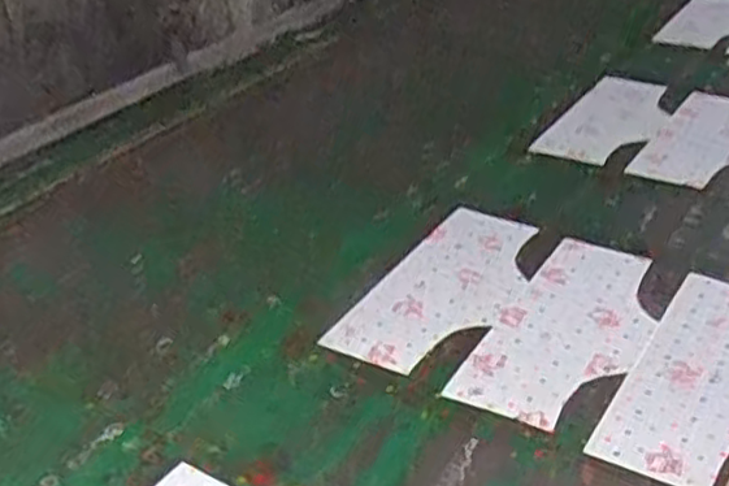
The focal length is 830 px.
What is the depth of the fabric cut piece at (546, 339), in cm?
87.5
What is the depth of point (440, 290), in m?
0.94
